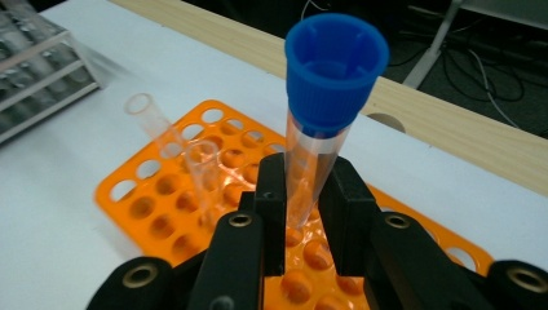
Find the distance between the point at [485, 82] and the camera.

Around 1.3m

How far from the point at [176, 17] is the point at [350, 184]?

Around 0.5m

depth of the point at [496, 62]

Around 1.4m

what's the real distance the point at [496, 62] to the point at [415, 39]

Around 0.4m

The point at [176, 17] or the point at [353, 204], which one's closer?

The point at [353, 204]

